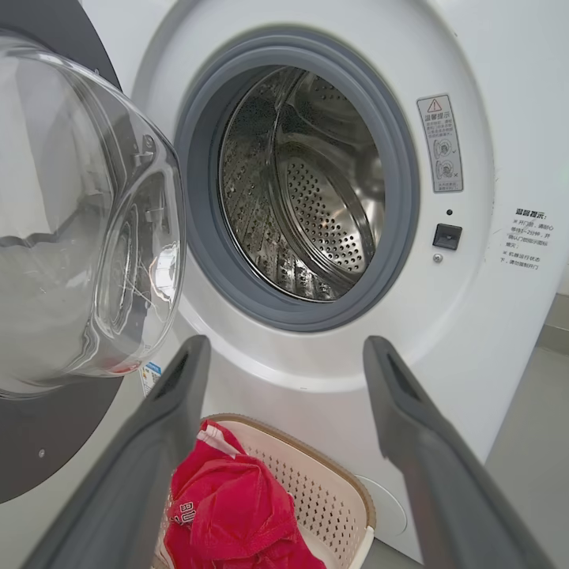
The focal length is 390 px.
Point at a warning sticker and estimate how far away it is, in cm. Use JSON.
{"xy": [435, 105], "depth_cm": 32.5}
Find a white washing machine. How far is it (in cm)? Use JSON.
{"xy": [389, 129], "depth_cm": 35.1}
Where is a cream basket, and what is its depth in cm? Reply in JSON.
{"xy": [336, 514], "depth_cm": 50.4}
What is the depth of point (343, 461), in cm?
50.6
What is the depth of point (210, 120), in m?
0.491
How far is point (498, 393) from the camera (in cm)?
36.1
